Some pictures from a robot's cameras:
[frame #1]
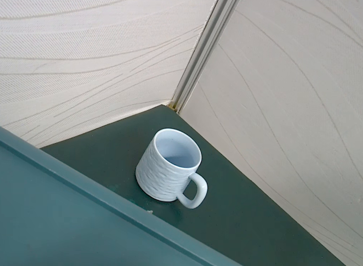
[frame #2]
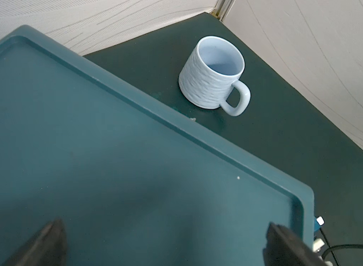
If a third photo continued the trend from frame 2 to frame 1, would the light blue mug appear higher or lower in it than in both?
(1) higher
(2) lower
(2) lower
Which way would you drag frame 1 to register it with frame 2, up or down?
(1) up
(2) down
(1) up
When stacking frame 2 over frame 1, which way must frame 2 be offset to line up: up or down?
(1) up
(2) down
(2) down
